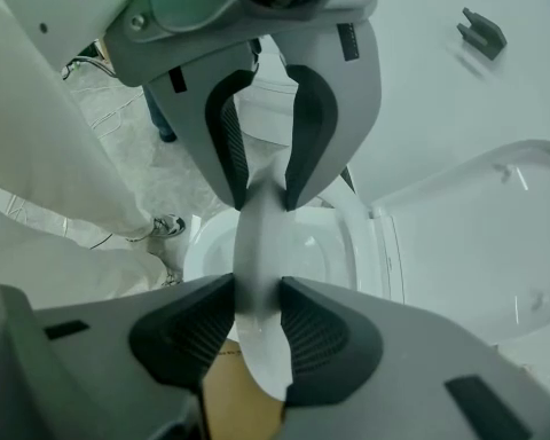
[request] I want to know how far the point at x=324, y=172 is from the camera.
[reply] About 4.2in.
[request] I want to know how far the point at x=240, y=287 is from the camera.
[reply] About 3.7in.
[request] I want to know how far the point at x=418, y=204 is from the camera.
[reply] About 15.4in.
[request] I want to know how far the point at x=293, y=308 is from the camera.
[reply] About 3.1in.
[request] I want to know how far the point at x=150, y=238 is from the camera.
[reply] About 27.6in.
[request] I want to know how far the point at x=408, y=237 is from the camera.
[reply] About 16.4in.
